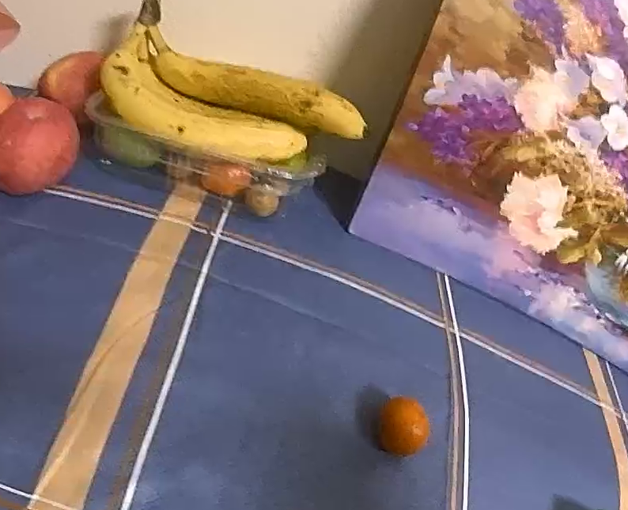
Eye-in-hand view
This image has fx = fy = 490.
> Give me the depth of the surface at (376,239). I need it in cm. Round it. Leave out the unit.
42
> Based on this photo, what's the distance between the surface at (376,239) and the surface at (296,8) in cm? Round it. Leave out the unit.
22
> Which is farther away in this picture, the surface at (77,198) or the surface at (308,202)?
surface at (308,202)
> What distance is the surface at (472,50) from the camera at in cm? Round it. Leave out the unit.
35
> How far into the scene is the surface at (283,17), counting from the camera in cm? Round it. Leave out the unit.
40
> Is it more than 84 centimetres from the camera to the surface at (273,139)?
no
